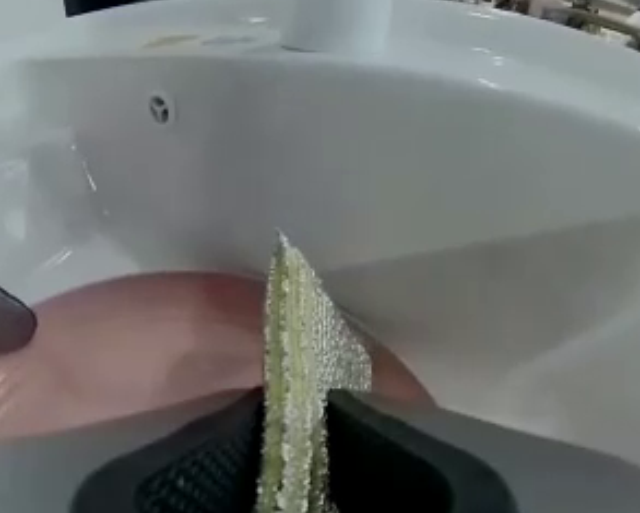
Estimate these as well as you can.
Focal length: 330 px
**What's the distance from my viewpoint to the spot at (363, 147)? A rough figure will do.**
13 cm.

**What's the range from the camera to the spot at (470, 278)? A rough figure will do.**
13 cm.

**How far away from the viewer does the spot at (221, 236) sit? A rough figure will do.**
19 cm.

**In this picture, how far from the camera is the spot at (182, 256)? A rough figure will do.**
22 cm.

